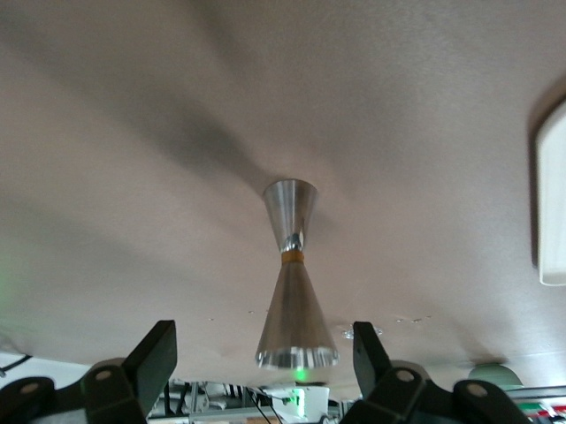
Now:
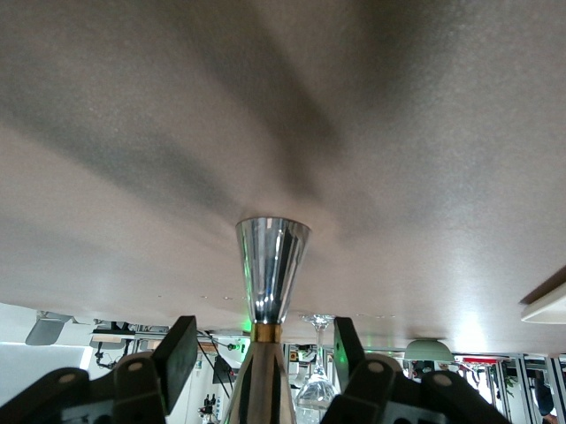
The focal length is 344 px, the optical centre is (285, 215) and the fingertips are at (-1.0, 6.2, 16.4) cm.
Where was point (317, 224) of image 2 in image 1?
[320, 182]
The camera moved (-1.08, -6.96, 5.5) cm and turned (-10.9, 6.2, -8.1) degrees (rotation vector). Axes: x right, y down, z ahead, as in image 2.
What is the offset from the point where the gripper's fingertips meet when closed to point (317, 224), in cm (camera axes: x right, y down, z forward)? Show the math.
In image 1: (320, 182)
Lens distortion: small
Without the rotation = (320, 182) rotated by (10.9, -6.2, 8.1) degrees = (292, 117)
Parallax in y = 117 - 224 = -107 px
Pixels from centre = 117 - 215 = -98 px
Depth = (focal length * move down - pixels from centre * move ahead) / parallax = (344 * (-6.96) - (-98) * 5.5) / (-107) = (-2394.24 - (-539)) / (-107) = -1855.24 / (-107) = 17.3 cm
Right of the camera = (x - centre x) * depth / focal length = (317 - 285) * 17.3 / 344 = 1.6 cm
Down from the camera = (y - centre y) * depth / focal length = (224 - 215) * 17.3 / 344 = 0.5 cm
From the fingertips = (right, down, depth) - fingertips = (1.6, 0.5, 17.3) - (-1.0, 6.2, 16.4) = (2.6, -5.7, 0.9) cm
If I closed now, would that point be between the fingertips? no
